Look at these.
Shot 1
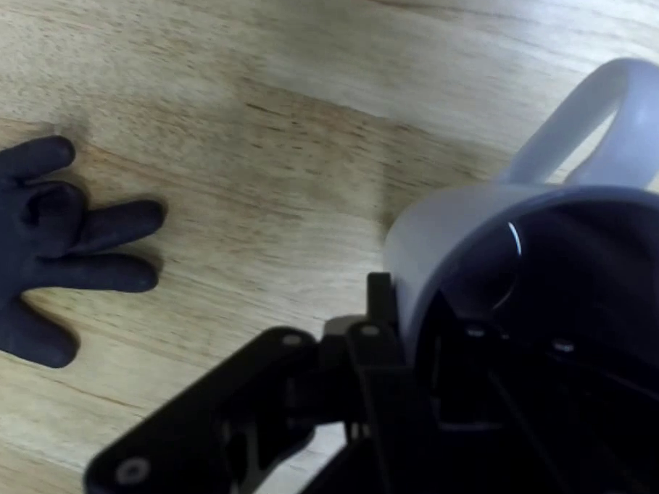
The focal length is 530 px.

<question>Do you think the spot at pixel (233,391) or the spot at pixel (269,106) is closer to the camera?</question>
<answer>The spot at pixel (233,391)</answer>
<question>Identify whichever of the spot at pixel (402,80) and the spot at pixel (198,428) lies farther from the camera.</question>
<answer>The spot at pixel (402,80)</answer>
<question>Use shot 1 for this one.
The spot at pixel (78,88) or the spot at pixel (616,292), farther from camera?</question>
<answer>The spot at pixel (78,88)</answer>
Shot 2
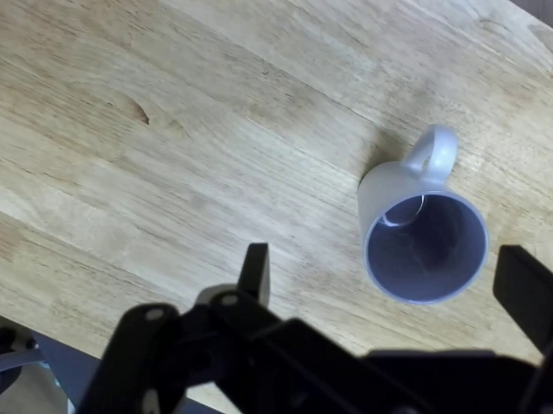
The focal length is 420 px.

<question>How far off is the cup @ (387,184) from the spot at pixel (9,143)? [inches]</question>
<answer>Roughly 14 inches</answer>
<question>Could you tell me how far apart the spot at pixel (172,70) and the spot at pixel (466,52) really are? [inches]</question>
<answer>Roughly 10 inches</answer>
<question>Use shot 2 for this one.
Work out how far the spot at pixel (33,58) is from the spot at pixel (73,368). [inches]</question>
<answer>Roughly 24 inches</answer>
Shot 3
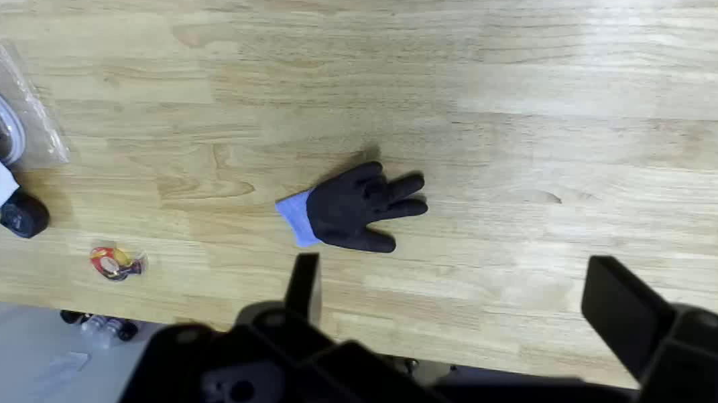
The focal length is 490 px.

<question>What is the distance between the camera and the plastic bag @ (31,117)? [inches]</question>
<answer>Roughly 26 inches</answer>
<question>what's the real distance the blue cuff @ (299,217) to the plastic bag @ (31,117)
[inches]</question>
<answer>Roughly 15 inches</answer>
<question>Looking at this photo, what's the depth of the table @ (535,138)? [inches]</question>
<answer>Roughly 21 inches</answer>
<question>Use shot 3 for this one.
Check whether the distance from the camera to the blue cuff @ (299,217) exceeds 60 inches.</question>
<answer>No</answer>
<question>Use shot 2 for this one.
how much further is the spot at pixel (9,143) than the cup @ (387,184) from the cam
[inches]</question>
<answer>Roughly 4 inches</answer>
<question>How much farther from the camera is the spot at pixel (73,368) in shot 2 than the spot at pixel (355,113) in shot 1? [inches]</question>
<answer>21 inches</answer>
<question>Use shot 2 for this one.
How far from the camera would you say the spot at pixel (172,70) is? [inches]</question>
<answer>Roughly 15 inches</answer>
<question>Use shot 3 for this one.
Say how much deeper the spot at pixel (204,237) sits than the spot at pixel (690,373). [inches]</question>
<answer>Roughly 24 inches</answer>
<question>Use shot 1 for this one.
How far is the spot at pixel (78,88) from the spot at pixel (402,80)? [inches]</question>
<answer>Roughly 7 inches</answer>
